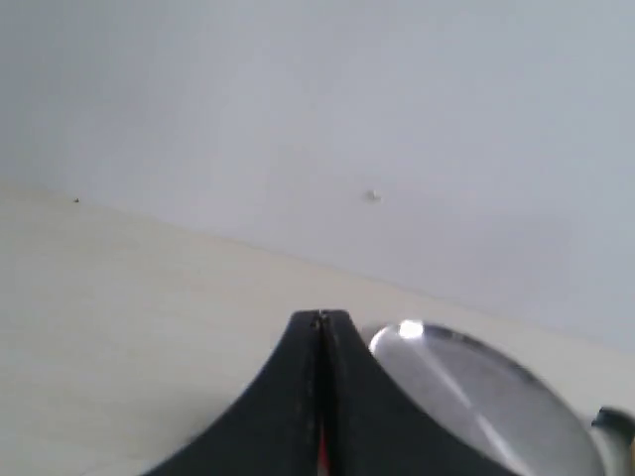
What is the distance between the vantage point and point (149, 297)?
53.7 cm

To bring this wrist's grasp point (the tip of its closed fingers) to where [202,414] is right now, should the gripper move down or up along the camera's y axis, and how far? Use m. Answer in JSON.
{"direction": "down", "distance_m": 0.133}

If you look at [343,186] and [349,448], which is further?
[343,186]

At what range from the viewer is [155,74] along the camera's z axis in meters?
0.622

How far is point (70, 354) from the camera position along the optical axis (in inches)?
16.73

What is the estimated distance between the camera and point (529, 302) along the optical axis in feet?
2.511

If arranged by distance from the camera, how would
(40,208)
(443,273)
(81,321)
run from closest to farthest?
(81,321)
(40,208)
(443,273)

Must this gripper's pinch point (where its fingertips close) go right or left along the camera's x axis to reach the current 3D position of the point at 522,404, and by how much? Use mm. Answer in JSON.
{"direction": "right", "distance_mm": 227}

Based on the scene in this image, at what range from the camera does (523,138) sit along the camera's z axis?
671mm

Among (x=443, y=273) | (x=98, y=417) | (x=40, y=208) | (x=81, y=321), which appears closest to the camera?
(x=98, y=417)

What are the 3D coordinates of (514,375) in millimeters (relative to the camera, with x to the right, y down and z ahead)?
(240, 193, 597)

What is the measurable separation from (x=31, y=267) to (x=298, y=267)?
1.105 ft

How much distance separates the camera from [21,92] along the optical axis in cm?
62.8

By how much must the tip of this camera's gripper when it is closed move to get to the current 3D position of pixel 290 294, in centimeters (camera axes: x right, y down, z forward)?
(-3.5, 7.0, 51.4)

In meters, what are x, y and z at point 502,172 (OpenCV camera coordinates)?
(0.262, -0.062, 0.689)

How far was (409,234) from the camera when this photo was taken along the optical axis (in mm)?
720

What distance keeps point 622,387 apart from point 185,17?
2.457ft

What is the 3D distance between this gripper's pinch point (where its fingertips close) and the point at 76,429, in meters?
0.320

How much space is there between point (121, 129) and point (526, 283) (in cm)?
62.8

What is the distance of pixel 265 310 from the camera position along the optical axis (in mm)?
579

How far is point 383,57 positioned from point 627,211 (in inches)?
16.80

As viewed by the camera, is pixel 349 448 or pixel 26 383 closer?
pixel 349 448

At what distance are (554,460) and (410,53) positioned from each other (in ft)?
1.567

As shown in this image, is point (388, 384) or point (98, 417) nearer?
point (388, 384)

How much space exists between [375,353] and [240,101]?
35.7 cm

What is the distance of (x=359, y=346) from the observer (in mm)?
96

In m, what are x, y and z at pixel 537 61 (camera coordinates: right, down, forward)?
(0.283, -0.197, 0.631)
